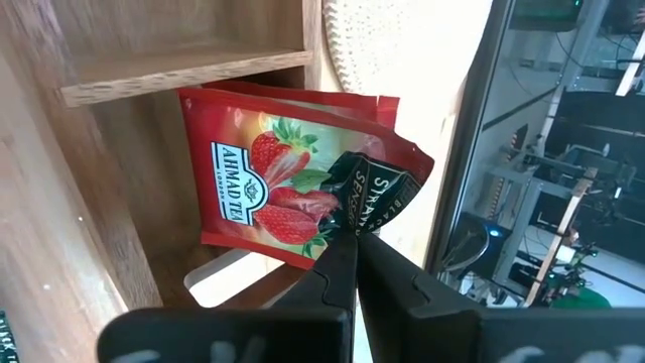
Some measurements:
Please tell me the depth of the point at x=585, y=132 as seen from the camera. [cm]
Looks like 268 cm.
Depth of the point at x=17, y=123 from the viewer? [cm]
Looks like 10 cm.
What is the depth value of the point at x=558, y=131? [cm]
Looks like 280 cm.
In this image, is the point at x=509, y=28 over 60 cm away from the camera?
No
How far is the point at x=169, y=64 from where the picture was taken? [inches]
I'd estimate 3 in.
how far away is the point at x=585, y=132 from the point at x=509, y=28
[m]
Roughly 3.12 m in a straight line.
